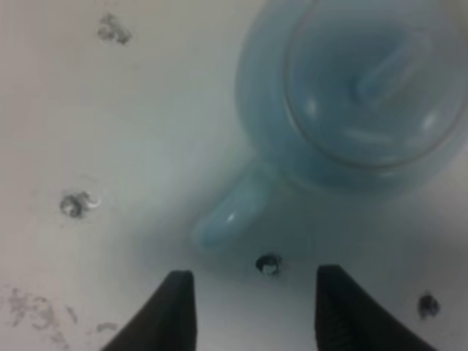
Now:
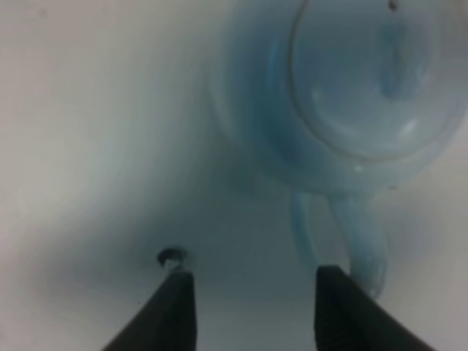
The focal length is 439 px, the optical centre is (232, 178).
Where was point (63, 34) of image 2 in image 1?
[156, 82]
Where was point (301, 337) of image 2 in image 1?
hidden
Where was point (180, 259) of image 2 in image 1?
[276, 265]
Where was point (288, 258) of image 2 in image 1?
[378, 257]
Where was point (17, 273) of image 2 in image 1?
[140, 285]
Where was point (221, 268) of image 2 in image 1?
[313, 270]
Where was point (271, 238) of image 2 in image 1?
[359, 238]
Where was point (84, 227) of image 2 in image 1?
[189, 242]
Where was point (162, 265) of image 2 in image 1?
[261, 270]
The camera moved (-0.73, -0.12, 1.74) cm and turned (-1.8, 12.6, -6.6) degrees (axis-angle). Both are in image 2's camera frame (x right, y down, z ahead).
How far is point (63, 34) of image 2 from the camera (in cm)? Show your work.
In image 1: (156, 82)
Lens distortion: small
Corrected for the turn = (156, 82) rotated by (1.8, -12.6, 6.6) degrees = (64, 46)
Disparity in y = 46 - 34 = 12 px
Pixels from centre = 46 - 178 = -132 px
Depth = (focal length * move down - pixels from centre * move ahead) / disparity = (439 * (-0.12) - (-132) * 1.74) / 12 = (-52.68 - (-229.68)) / 12 = 177 / 12 = 14.8 cm
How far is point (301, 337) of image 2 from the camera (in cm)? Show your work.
In image 1: hidden, so can't triangulate
Depth ≈ 18.8 cm
